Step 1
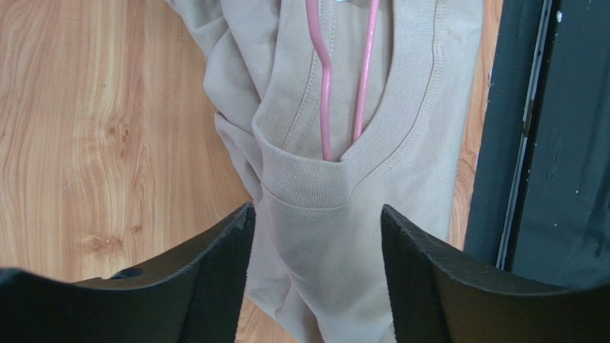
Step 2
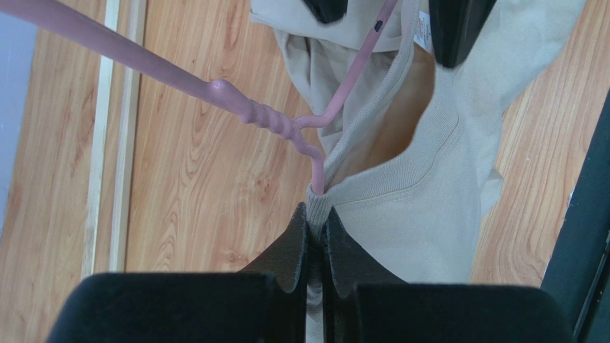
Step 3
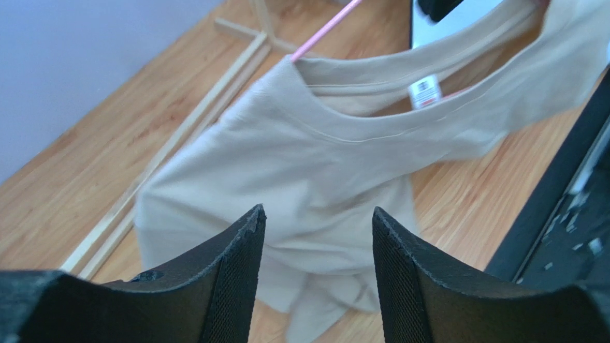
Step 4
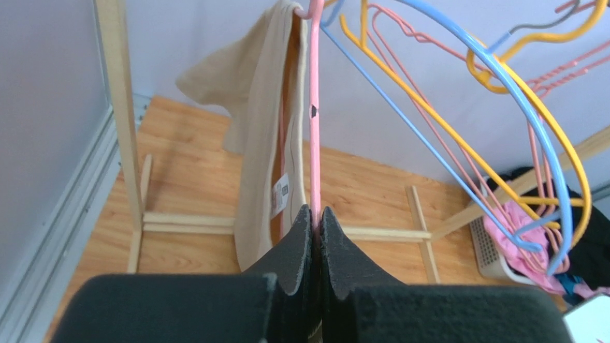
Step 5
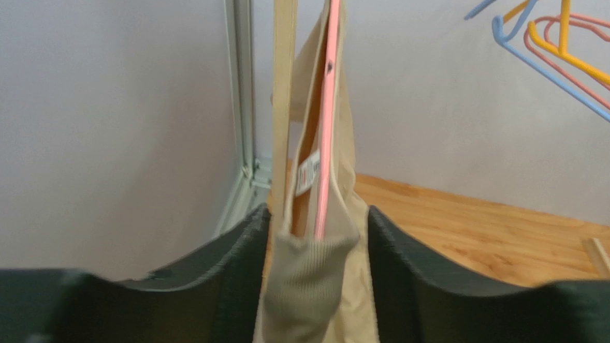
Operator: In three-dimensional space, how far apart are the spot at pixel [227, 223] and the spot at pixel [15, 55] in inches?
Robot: Approximately 17.9 inches.
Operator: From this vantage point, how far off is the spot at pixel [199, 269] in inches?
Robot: Its depth is about 3.1 inches.
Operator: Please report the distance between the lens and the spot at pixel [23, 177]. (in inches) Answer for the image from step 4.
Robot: Estimated at 18.3 inches.
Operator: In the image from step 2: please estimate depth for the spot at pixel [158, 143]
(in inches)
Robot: Around 16.8 inches.
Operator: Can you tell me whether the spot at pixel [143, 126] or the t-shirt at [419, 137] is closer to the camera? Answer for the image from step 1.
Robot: That's the t-shirt at [419, 137].
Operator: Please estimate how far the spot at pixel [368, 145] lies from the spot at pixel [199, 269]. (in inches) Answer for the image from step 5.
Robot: Straight line: 23.1 inches.
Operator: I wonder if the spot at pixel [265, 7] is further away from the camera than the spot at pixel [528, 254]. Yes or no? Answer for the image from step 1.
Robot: No
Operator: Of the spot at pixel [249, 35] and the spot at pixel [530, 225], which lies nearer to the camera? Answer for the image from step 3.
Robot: The spot at pixel [530, 225].
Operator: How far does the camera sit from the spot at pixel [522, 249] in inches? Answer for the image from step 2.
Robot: 10.8 inches from the camera.
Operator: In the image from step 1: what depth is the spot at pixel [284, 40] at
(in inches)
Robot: It's about 6.7 inches away.
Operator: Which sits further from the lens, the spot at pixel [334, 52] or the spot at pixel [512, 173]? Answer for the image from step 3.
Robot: That would be the spot at pixel [334, 52].
